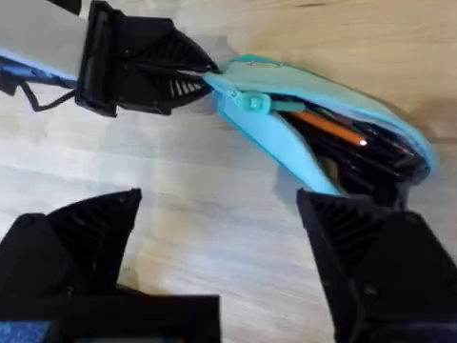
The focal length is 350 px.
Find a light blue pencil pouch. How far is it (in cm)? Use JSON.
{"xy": [265, 90], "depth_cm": 29.7}
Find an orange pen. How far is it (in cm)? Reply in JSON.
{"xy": [337, 130], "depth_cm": 32.0}
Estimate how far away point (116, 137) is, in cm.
50.6
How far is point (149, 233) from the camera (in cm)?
49.0
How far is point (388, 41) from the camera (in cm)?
33.8
